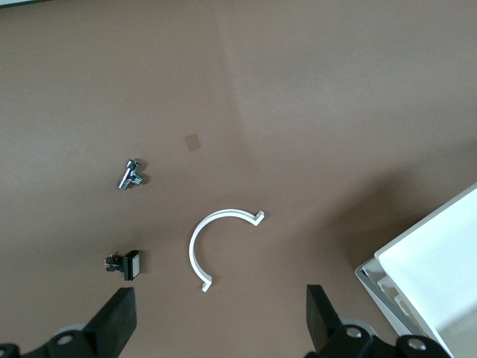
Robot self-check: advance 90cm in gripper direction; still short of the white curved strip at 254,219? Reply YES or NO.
NO
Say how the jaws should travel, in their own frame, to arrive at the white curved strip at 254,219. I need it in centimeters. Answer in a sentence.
Move 3.6cm to the right, 4.6cm down and 39.9cm forward.
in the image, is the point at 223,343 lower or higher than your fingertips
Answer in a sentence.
The point at 223,343 is lower in the image.
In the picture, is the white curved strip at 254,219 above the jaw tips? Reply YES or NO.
YES.
